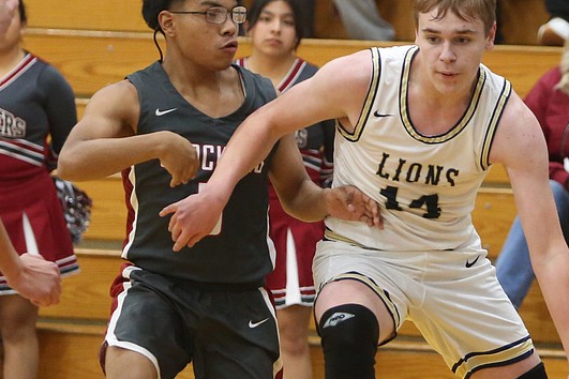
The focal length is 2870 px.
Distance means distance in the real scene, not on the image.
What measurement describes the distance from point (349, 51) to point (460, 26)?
24.1 feet

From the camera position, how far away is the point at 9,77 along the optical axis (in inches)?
530

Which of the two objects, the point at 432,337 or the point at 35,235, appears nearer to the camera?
the point at 432,337

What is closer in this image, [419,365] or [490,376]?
[490,376]

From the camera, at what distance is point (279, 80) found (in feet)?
43.3

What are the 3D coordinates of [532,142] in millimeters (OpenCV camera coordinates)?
(718, -135, 8330)

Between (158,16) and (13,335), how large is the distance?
17.6 ft

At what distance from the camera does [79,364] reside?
45.8ft

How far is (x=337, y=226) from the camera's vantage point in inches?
347

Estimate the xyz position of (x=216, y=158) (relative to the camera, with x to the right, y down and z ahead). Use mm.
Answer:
(-193, -87, 8213)

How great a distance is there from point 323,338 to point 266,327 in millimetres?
275

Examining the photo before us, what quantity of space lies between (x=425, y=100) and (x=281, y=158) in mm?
503

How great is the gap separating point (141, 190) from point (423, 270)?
89 centimetres

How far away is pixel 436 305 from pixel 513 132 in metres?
0.56

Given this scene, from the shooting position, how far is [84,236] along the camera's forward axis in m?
15.7

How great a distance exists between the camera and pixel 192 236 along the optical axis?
736 centimetres

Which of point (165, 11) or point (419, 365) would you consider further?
point (419, 365)

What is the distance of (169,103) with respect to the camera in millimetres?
8230

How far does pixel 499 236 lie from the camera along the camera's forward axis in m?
14.6

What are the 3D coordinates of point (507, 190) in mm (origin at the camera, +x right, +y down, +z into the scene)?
(1155, 3, 14875)

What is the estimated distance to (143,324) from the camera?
7.72 meters
